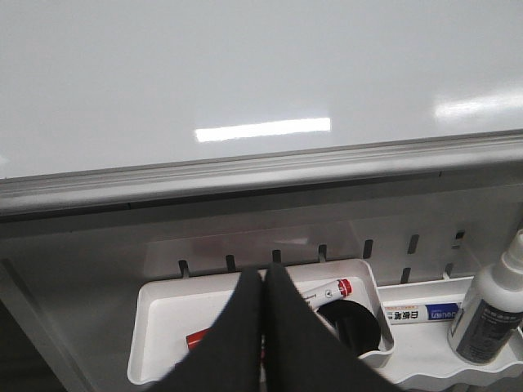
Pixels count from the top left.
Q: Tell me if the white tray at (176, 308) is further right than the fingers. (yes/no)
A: no
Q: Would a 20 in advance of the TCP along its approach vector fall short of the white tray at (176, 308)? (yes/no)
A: no
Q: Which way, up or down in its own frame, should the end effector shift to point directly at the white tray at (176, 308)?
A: down
